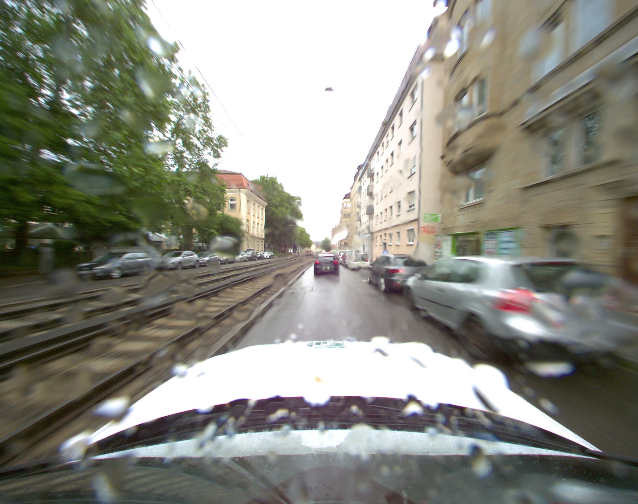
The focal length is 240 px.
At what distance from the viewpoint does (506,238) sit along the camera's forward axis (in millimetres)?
8607

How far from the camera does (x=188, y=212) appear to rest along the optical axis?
3104cm

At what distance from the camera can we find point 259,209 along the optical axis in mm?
58937

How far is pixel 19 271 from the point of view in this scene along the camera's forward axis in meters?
12.6

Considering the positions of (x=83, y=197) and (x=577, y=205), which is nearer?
(x=577, y=205)

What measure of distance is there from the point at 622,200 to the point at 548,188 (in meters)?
1.71

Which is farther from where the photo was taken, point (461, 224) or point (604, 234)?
point (461, 224)

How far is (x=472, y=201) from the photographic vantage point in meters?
11.2

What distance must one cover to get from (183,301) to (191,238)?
27789 mm

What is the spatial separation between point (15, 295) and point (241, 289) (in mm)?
7040

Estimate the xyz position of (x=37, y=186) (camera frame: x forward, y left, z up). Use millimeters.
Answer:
(10271, 12321, 2726)

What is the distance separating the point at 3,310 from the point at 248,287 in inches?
256

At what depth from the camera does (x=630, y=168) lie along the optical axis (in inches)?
202

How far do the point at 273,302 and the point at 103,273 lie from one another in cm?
1143

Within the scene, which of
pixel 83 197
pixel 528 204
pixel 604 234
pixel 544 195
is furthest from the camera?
pixel 83 197

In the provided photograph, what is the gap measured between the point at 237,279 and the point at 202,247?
3597 cm

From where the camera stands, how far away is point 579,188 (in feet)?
20.3

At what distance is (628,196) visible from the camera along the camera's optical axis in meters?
5.40

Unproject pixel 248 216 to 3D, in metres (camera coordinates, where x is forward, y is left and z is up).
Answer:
(50.85, 15.95, 7.08)

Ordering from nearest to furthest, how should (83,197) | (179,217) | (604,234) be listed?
(604,234) < (83,197) < (179,217)

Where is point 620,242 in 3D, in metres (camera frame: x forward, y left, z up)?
(5.55, -6.90, 0.20)

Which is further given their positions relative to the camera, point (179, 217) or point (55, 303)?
point (179, 217)

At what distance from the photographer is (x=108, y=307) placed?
234 inches
